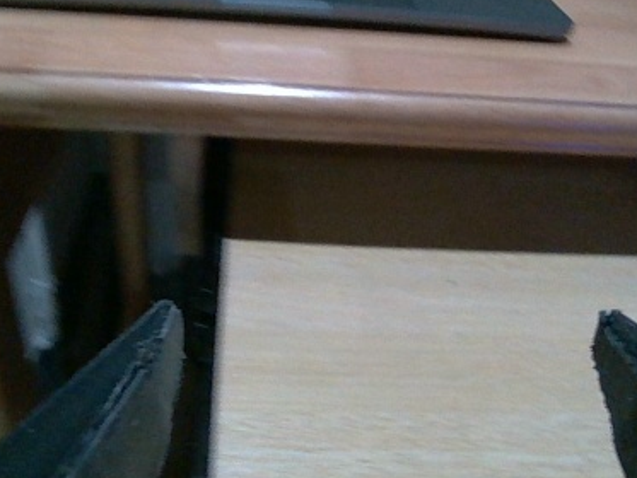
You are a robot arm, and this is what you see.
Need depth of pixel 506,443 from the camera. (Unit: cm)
Close to 25cm.
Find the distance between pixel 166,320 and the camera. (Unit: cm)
It's roughly 10cm from the lens.
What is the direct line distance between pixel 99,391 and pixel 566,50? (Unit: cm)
Estimated: 32cm.
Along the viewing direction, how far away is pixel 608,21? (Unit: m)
The camera is 0.38m from pixel 608,21.
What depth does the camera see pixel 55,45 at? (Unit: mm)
Pixel 55,45 sits about 296mm away.
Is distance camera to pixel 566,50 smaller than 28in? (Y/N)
Y.
